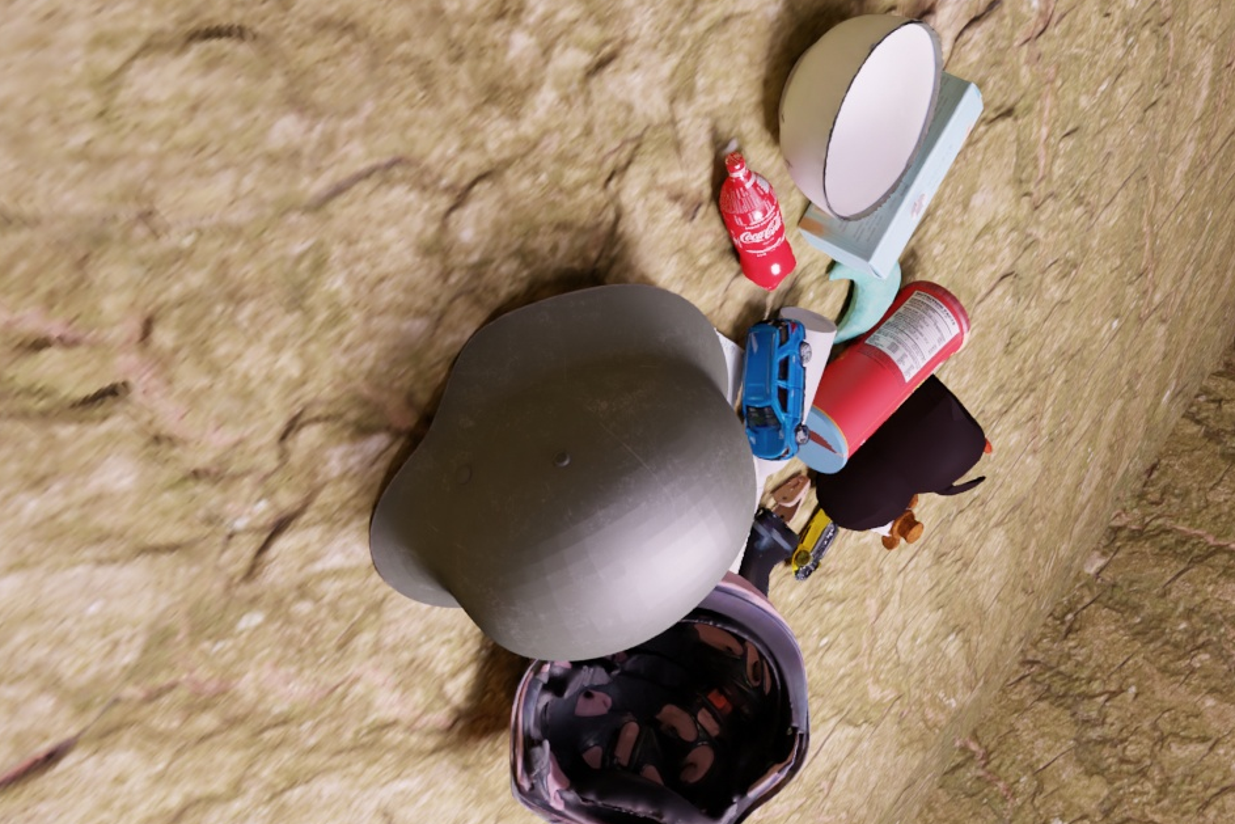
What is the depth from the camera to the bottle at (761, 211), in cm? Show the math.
Edges: (726, 148), (778, 286)
True size parallel to the image plane ≈ 10.9 cm
Size in pixels = √((778 - 726)² + (286 - 148)²) = 147 px
Focal length ≈ 1200 px
Distance = focal length · true size / size in pixels = 1200 · 10.9 / 147 = 89.0 cm
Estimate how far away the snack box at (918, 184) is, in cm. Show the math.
Edges: (945, 73), (838, 263)
True size parallel to the image plane ≈ 18.1 cm
Size in pixels = √((945 - 838)² + (263 - 73)²) = 218 px
Distance = focal length · true size / size in pixels = 1200 · 18.1 / 218 = 99.6 cm
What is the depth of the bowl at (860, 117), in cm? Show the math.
Edges: (856, 16), (856, 219)
True size parallel to the image plane ≈ 15.1 cm
Size in pixels = 219 - 16 = 203 px
Distance = focal length · true size / size in pixels = 1200 · 15.1 / 203 = 89.3 cm
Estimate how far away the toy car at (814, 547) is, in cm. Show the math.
Edges: (831, 519), (795, 577)
True size parallel to the image plane ≈ 7.7 cm
Size in pixels = √((831 - 795)² + (577 - 519)²) = 68 px
Distance = focal length · true size / size in pixels = 1200 · 7.7 / 68 = 135.9 cm
